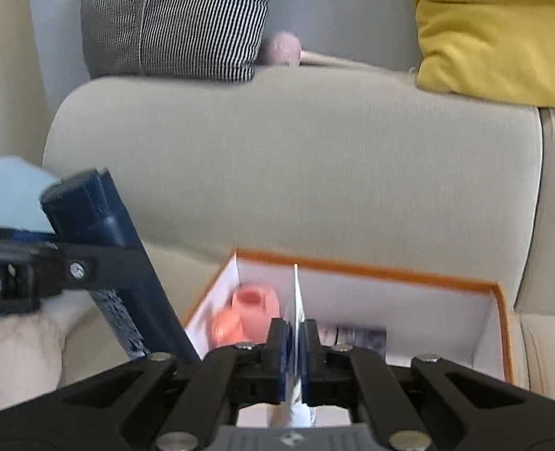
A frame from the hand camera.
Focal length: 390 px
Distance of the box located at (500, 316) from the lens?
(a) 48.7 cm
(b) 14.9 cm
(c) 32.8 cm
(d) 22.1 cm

(c)

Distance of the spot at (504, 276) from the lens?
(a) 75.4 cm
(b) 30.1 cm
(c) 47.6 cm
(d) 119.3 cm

(c)

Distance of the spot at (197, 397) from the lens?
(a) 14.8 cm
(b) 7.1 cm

(b)

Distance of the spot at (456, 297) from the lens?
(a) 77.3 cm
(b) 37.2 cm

(b)

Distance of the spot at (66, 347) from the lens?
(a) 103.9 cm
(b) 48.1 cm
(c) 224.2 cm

(b)

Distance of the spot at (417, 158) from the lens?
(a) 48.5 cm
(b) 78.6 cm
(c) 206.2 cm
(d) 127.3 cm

(a)

